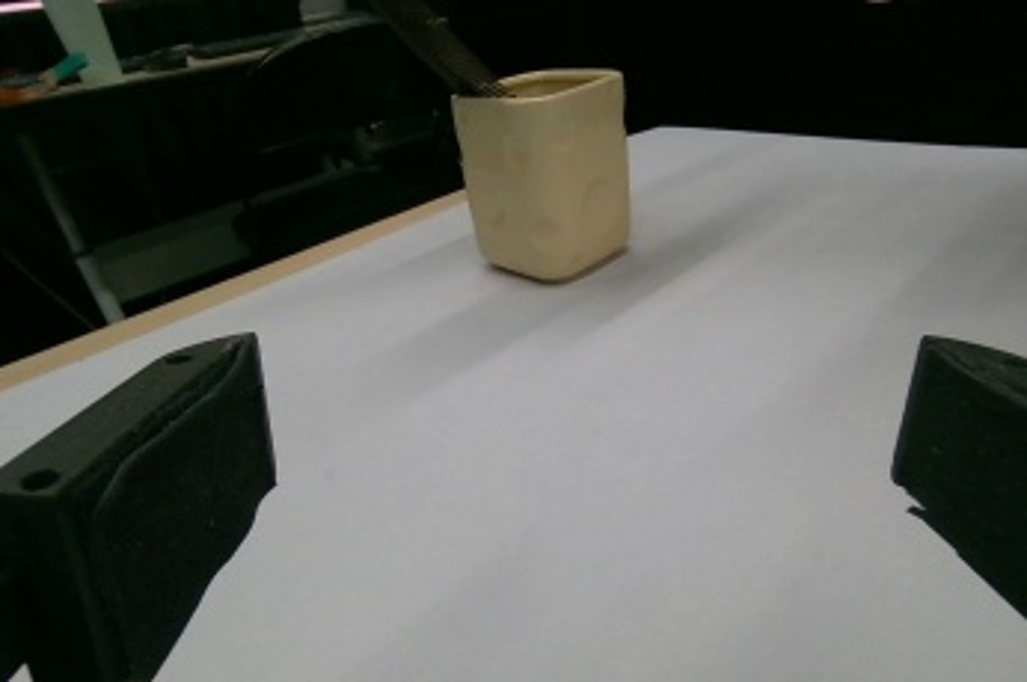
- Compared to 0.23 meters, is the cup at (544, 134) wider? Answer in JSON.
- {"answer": false}
